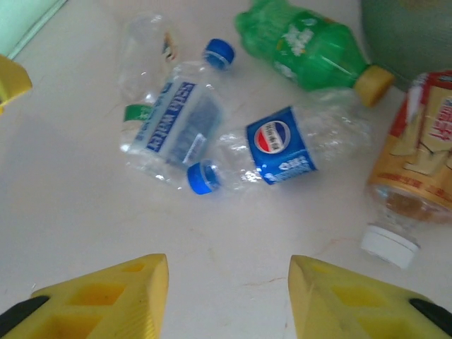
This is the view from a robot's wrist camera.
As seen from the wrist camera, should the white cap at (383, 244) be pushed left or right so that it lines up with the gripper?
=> left
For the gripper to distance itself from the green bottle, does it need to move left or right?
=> left
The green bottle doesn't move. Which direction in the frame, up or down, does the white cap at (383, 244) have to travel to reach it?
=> up
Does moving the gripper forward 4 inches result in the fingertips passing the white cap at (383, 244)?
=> Yes
